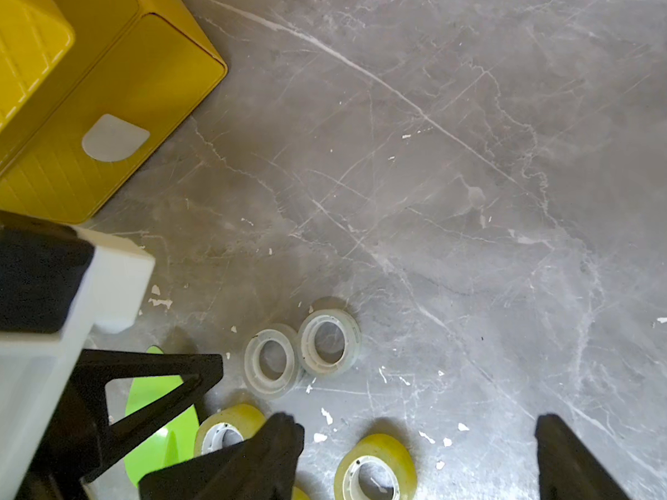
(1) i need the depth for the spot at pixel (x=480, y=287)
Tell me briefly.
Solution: Maybe 22.7 cm.
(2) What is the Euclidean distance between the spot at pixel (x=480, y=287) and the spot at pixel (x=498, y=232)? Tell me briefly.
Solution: Roughly 3.5 cm.
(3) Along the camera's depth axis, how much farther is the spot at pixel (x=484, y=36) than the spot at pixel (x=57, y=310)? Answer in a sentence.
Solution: I'd say 8.7 cm.
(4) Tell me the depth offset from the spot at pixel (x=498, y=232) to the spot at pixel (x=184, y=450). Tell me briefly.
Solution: Roughly 8.8 cm.
